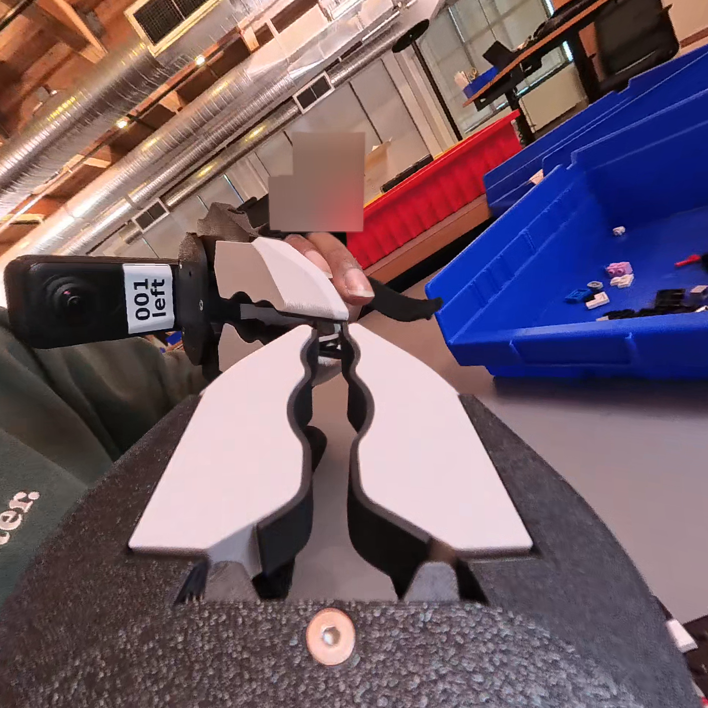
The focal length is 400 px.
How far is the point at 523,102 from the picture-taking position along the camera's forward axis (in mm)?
5011

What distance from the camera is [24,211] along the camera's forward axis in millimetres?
4346

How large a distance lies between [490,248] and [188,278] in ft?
0.93

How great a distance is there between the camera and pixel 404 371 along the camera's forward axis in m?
0.10

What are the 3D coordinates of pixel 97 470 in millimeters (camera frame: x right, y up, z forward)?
(-203, -93, 304)

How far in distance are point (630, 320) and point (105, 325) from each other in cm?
29.2

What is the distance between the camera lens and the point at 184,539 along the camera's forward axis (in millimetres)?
63

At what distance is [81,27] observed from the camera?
3.06 m

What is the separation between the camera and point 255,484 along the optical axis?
0.238 feet

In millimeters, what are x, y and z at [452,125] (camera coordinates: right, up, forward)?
(1008, 2381, 4299)

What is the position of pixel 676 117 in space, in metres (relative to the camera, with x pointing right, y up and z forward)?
(0.294, 0.217, 0.391)

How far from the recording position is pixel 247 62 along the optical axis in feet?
15.98

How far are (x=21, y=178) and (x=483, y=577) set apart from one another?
4.59m

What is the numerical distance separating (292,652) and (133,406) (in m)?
0.40

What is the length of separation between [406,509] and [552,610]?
0.079ft

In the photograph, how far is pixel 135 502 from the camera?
0.222 feet

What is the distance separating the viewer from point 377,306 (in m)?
0.20

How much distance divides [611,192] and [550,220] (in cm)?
9.2
